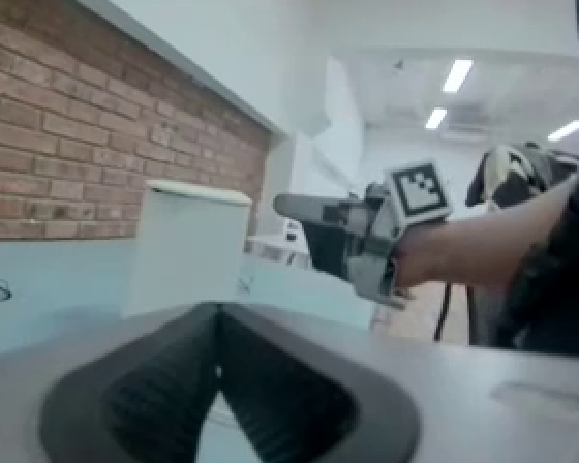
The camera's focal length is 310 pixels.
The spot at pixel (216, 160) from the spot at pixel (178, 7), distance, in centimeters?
81.6 cm

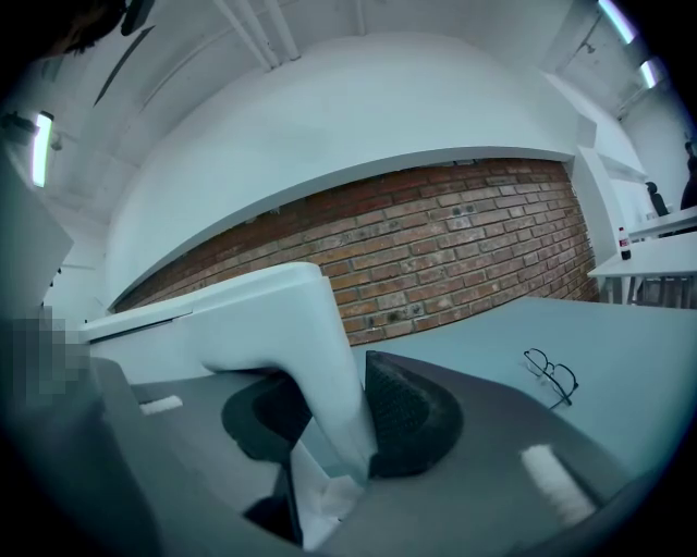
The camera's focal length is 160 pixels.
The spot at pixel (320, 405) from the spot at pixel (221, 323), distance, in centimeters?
6.2 cm

